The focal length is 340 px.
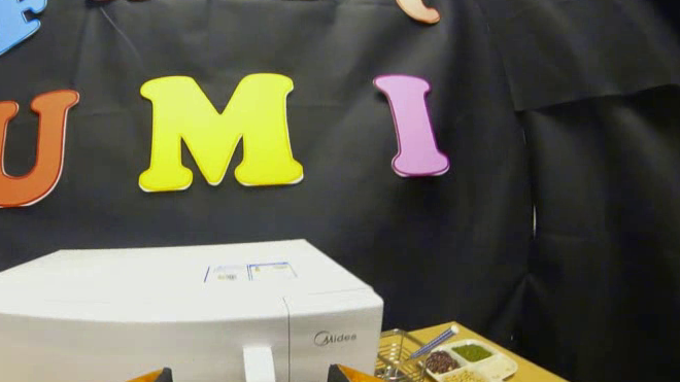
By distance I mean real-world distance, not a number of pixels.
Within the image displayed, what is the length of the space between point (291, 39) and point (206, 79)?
0.777ft

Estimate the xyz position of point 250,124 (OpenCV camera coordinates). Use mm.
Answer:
(-176, -159, 647)

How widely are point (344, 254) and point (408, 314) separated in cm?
23.9

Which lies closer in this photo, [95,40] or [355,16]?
[95,40]

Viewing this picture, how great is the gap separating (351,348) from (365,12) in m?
0.91

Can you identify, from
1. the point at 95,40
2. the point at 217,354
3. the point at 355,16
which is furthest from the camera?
the point at 355,16

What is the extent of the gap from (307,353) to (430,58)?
2.860ft

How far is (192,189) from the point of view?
1.941ft

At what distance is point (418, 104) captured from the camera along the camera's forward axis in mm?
779

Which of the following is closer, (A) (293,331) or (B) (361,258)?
(A) (293,331)

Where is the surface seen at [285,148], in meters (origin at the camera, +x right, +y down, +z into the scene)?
(-0.107, -0.099, 0.664)

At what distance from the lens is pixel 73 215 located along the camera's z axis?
489 mm

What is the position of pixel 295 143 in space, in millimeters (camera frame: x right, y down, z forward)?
(-89, -112, 673)

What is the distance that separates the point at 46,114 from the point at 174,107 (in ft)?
0.97

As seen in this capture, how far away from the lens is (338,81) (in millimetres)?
728

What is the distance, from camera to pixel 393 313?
701 millimetres

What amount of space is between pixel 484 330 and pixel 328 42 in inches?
37.54

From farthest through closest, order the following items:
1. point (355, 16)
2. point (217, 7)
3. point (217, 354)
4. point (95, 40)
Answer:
1. point (355, 16)
2. point (217, 7)
3. point (95, 40)
4. point (217, 354)

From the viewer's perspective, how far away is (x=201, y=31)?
2.111 feet

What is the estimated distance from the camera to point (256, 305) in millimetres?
207

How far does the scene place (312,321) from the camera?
0.20 metres

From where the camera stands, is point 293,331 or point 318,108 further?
point 318,108

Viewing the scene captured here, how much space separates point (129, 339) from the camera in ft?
0.53
